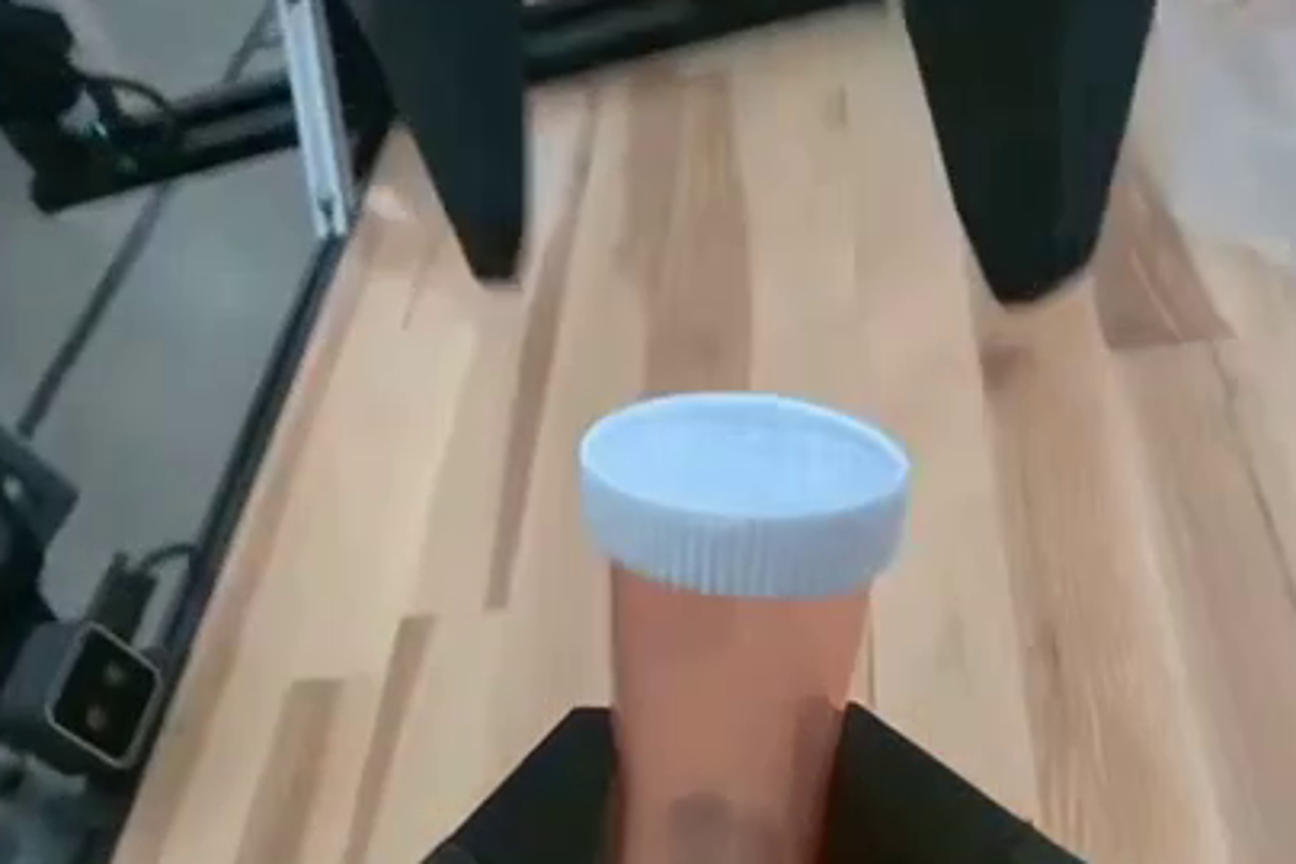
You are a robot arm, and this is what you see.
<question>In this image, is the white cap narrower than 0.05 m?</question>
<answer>yes</answer>
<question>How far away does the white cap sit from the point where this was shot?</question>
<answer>0.074 m</answer>
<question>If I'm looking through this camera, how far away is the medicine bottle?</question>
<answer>0.082 m</answer>
